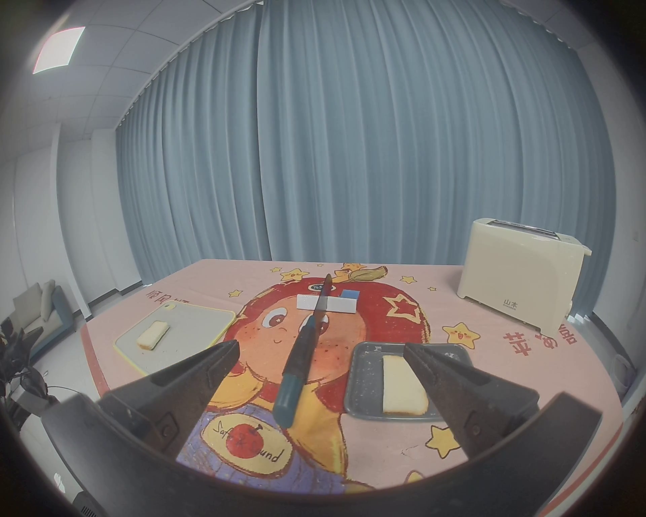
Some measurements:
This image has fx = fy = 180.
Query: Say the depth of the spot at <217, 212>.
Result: About 122.3 cm from the camera.
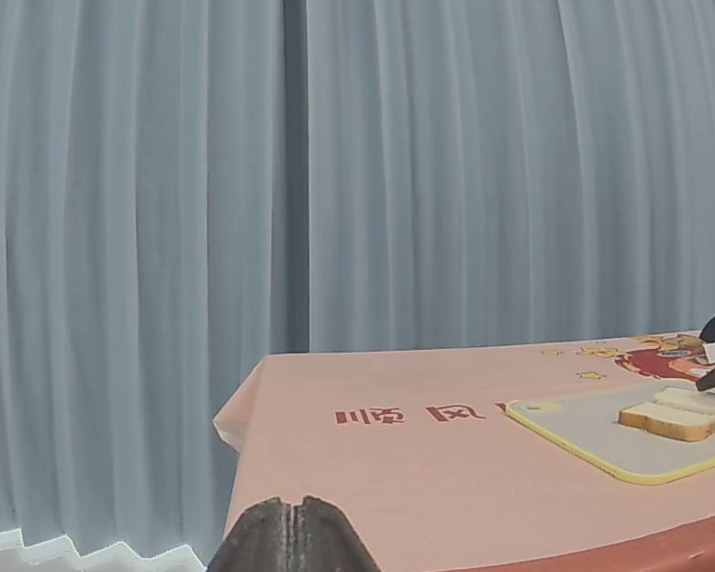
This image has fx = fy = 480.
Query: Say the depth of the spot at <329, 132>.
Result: About 121.7 cm from the camera.
